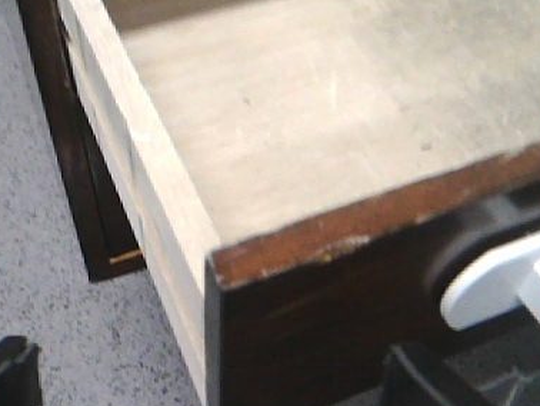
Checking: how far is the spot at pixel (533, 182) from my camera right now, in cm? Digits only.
14.8
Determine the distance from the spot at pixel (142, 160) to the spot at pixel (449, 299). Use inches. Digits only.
3.1
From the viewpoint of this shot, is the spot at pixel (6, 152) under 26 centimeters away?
No
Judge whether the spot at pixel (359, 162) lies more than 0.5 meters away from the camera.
No
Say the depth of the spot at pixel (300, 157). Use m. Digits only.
0.252
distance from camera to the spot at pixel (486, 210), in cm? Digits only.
14.8
